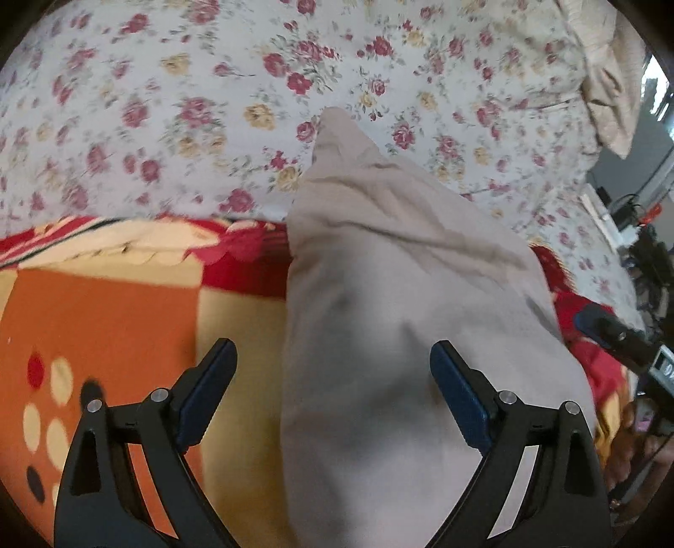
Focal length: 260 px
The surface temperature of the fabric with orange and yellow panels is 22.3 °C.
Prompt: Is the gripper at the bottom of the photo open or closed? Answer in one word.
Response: Open

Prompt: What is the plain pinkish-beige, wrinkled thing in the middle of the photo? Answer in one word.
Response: Cloth

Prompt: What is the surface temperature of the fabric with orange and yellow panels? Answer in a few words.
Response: 22.3 °C

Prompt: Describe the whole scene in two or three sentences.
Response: A plain pinkish-beige cloth is draped in the middle, over a colorful orange, yellow and red fabric, with a white floral fabric behind it. Two black gripper fingers with dark blue pads reach in from the bottom. At the right edge, a hand is near another dark device.

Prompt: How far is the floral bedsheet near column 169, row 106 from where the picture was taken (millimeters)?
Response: 157 mm.

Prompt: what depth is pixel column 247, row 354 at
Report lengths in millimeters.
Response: 168 mm.

